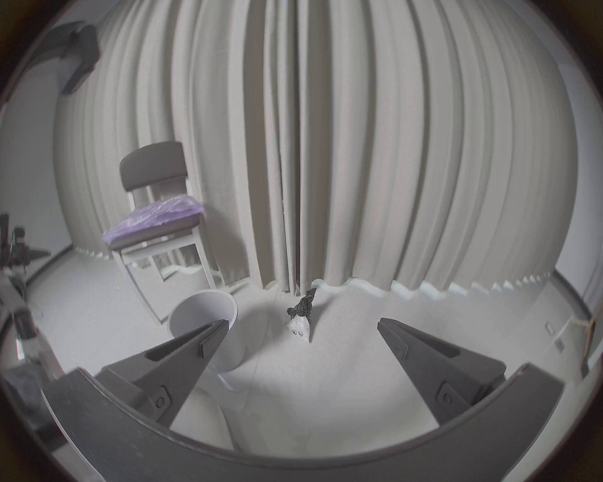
Compute the depth of the point at (181,156) in camera coordinates. Roughly is fine. Tell me briefly. Answer: Maybe 668 millimetres.
Please verify whether the lens is less than 340 millimetres from the point at (368,241). Answer: Nope
Between the point at (181,156) and the point at (197,128), how far is it? Roughly is fine. Tell me briefly. Answer: Somewhere around 287 millimetres.
